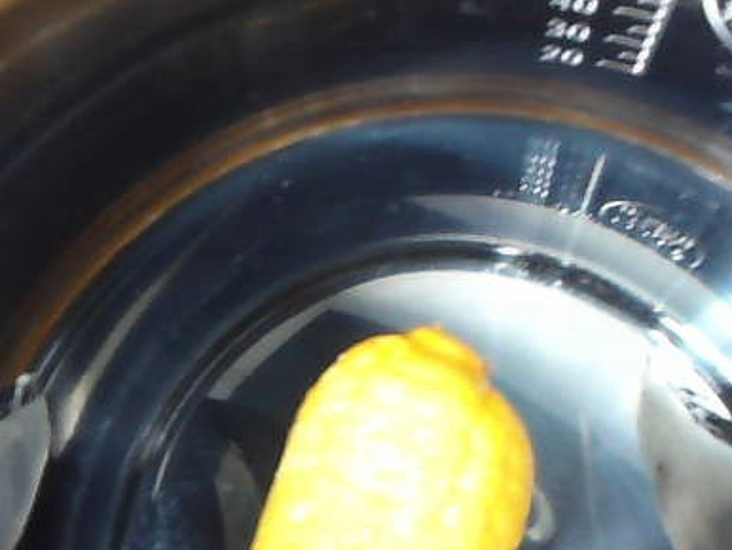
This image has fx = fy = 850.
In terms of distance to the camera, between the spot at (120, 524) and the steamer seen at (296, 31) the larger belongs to the spot at (120, 524).
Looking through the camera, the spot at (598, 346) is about 18 centimetres away.
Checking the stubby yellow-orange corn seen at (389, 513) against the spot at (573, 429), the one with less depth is the stubby yellow-orange corn seen at (389, 513).
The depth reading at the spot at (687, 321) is 17 centimetres.
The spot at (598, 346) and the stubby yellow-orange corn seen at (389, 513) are 9 centimetres apart.
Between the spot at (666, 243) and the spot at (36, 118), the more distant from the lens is the spot at (666, 243).
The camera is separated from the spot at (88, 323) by 17 centimetres.
